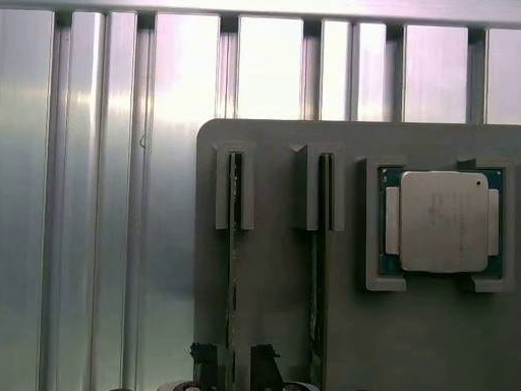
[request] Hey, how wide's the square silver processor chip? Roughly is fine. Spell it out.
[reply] Thirty-eight millimetres
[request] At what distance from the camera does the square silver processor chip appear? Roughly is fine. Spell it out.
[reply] One hundred sixty-eight millimetres
